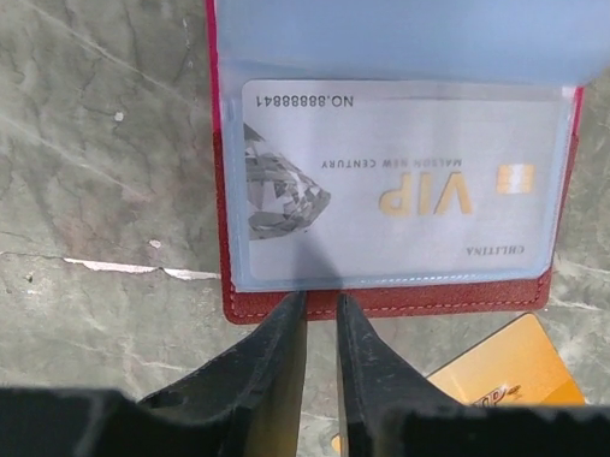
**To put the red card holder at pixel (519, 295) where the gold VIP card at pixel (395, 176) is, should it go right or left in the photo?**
left

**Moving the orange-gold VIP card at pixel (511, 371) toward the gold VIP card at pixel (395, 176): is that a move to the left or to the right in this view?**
left

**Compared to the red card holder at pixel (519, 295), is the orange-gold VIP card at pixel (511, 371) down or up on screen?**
down

